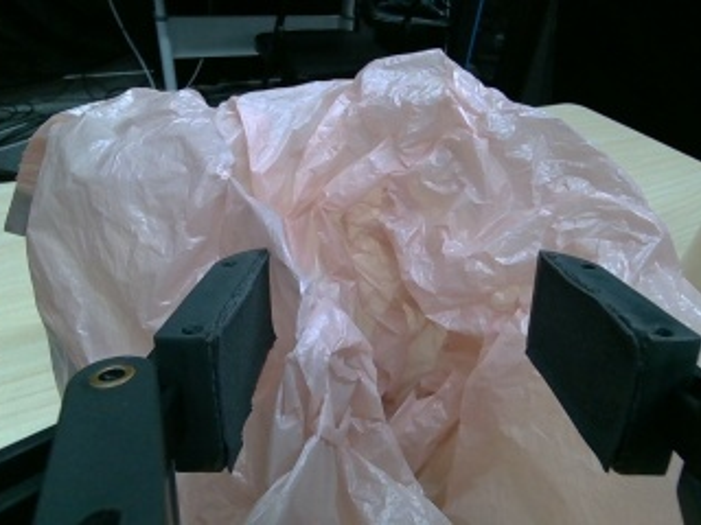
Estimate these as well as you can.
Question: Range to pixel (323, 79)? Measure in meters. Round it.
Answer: 1.33 meters.

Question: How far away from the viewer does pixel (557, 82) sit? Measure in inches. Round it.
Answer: 63 inches.

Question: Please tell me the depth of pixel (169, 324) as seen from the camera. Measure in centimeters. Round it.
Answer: 7 centimeters.

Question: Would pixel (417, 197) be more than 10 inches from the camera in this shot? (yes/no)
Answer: No.

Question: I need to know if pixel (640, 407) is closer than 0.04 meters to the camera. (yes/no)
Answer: No.

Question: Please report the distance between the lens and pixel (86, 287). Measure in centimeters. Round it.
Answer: 14 centimeters.

